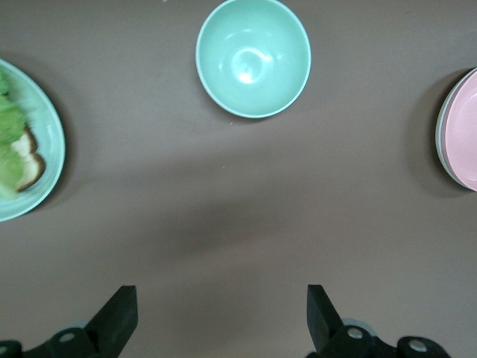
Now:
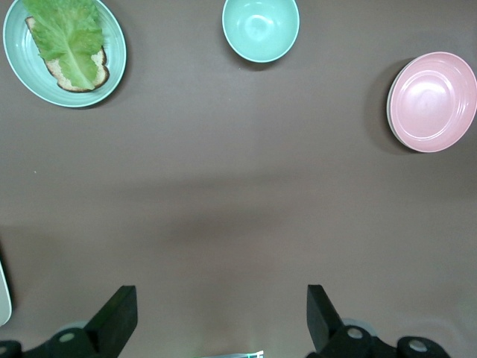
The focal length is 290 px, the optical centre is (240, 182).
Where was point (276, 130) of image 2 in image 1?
[292, 196]
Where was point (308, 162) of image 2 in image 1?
[339, 230]
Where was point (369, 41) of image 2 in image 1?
[402, 58]
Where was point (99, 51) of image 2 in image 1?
[22, 134]
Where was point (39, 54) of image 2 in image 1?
out of view
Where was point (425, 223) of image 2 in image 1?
out of view
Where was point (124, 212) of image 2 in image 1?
hidden
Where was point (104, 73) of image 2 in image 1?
[37, 164]
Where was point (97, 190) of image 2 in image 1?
[58, 318]
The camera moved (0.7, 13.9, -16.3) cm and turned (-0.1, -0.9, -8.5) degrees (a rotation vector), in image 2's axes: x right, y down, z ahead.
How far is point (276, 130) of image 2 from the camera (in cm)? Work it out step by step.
In image 1: (292, 196)
Lens distortion: small
Without the rotation = (292, 196) rotated by (0.1, 0.9, 8.5) degrees = (294, 203)
Shift in y = 203 - 130 = 73 px
Pixels from centre = 203 - 182 = 21 px
Depth = (focal length × move down - pixels from centre × move ahead) / shift = (290 × 13.9 - 21 × (-16.3)) / 73 = (4031 - (-342.3)) / 73 = 4373.3 / 73 = 59.9 cm
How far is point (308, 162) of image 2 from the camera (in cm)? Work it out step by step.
In image 1: (339, 230)
Lens distortion: small
Without the rotation = (339, 230) rotated by (0.1, 0.9, 8.5) degrees = (336, 244)
Shift in y = 244 - 162 = 82 px
Pixels from centre = 244 - 182 = 62 px
Depth = (focal length × move down - pixels from centre × move ahead) / shift = (290 × 13.9 - 62 × (-16.3)) / 82 = (4031 - (-1010.6)) / 82 = 5041.6 / 82 = 61.5 cm
